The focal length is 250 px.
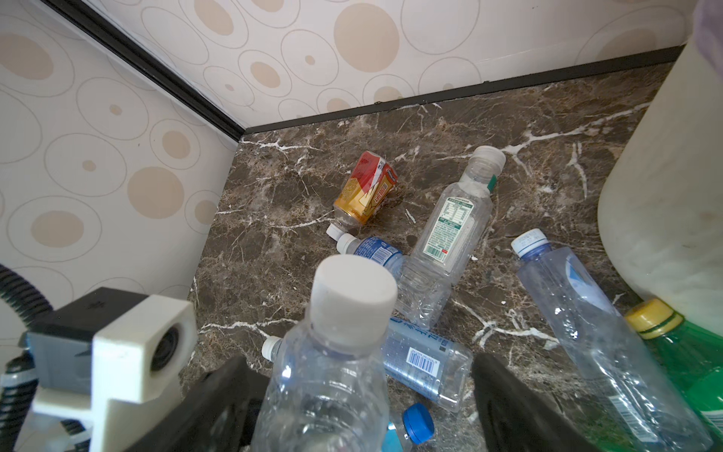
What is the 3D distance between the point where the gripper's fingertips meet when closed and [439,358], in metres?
0.198

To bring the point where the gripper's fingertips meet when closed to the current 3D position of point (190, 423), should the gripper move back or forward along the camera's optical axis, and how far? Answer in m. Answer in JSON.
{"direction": "back", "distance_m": 0.028}

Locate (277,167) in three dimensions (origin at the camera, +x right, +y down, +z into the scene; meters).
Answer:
(-0.181, -0.114, 0.549)

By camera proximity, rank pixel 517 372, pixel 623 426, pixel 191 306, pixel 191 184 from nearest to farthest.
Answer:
pixel 191 306, pixel 623 426, pixel 517 372, pixel 191 184

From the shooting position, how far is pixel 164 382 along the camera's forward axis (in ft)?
0.380

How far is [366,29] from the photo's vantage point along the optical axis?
382mm

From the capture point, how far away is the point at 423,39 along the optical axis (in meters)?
0.381

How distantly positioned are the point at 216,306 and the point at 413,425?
1.373ft

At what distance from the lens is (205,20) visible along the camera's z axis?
16.49 inches

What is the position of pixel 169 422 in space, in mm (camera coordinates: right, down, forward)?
(-49, 48, 65)

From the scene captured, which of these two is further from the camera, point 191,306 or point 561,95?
point 561,95

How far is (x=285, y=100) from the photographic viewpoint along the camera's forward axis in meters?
0.559

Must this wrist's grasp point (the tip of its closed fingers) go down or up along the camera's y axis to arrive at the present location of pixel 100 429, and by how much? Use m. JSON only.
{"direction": "down", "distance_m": 0.024}

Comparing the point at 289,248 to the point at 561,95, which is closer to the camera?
the point at 561,95

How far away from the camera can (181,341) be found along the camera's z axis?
0.125 meters

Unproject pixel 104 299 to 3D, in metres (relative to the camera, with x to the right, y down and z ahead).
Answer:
(-0.111, 0.031, 0.110)

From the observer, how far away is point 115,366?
9.6cm

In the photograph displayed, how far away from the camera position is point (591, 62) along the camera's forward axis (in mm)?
352

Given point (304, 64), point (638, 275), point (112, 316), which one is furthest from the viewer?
point (304, 64)

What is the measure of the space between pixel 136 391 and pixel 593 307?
318mm

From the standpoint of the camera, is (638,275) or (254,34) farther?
(254,34)

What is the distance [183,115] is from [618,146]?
78.6 cm

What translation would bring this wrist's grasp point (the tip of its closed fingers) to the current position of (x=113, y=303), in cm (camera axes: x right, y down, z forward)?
(-10.6, -1.8, 1.5)

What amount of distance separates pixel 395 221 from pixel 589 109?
0.278m

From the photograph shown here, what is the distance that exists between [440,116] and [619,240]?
273 millimetres

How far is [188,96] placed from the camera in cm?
57.0

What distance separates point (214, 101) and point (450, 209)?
61.1 cm
